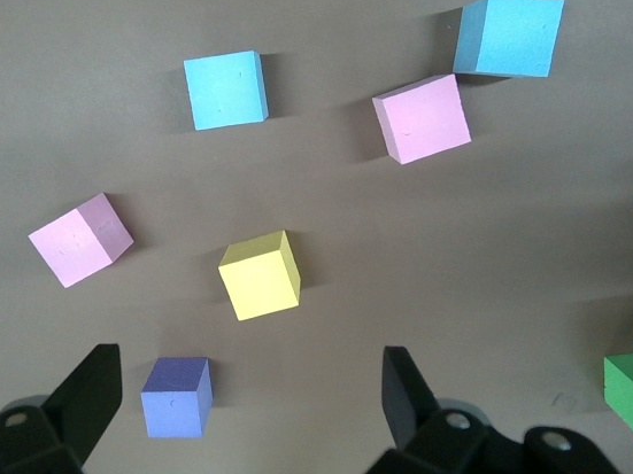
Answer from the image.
gripper lateral delta to the light blue block at (507, 31):
193mm right
the pink block at (80, 243) side relative to gripper (left/right):
Left
fingertip plane to the pink block at (80, 243):
263mm
forward reach from the fingertips to the yellow cube:
256mm
